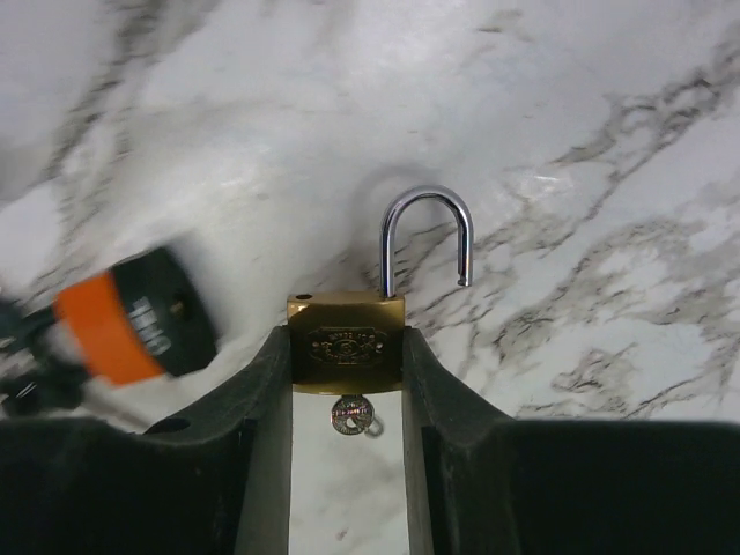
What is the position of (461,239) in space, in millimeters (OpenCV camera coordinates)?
(31, -14, 157)

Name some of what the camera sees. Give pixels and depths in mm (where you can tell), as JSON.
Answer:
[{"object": "orange padlock", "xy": [120, 324], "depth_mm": 154}, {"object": "small metal key", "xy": [352, 414]}, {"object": "small brass padlock", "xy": [347, 342], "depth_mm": 128}, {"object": "steel shackle", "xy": [428, 237], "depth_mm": 168}]

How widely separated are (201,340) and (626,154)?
0.17m

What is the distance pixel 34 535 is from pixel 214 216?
0.479ft

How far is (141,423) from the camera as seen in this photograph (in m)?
0.20

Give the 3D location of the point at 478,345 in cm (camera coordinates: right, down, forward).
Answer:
(4.2, 2.6, 18.2)

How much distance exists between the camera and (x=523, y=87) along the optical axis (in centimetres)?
15.1

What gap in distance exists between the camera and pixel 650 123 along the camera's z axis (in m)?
0.15

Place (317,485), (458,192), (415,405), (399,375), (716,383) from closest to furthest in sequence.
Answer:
(317,485) < (415,405) < (399,375) < (458,192) < (716,383)

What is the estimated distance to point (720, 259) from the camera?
0.17 meters

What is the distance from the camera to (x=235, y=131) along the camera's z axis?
156mm

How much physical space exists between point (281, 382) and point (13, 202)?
0.13m

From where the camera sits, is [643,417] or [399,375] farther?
[643,417]

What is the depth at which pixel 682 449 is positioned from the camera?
0.03 meters

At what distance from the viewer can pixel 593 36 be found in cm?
14.6

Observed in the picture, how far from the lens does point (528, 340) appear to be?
0.18 m

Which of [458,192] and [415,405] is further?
[458,192]

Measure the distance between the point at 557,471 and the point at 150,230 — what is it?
16.9cm
